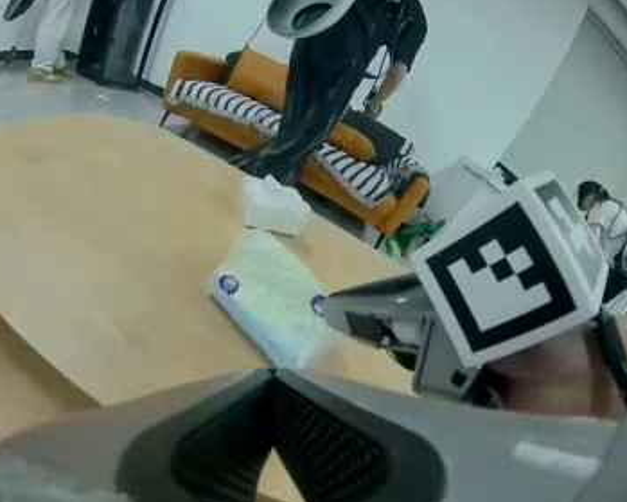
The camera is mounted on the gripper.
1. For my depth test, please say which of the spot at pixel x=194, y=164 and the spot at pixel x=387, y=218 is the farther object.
The spot at pixel x=387, y=218.
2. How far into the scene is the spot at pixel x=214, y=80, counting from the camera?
1.6 meters.
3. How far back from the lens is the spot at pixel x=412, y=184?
1.4 meters.
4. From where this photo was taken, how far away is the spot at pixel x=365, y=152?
1.5 meters.
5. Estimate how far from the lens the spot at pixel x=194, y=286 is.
0.3 meters.
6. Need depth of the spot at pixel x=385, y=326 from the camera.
0.2 meters.
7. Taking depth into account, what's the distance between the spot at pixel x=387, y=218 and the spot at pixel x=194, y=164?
1.2 meters.
